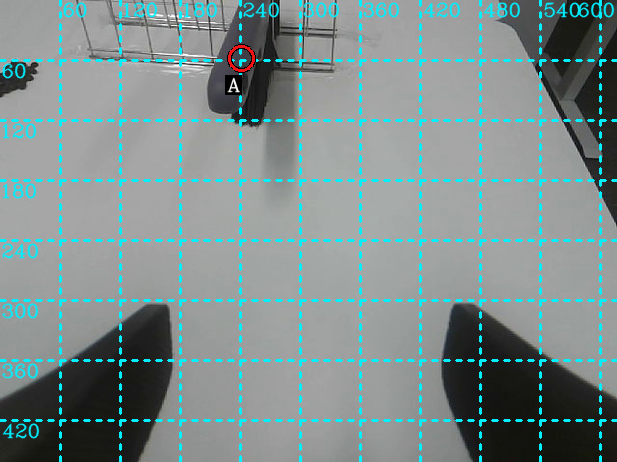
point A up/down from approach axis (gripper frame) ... 2.0 inches up.
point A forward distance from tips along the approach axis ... 11.7 inches.
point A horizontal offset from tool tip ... 1.8 inches to the left.
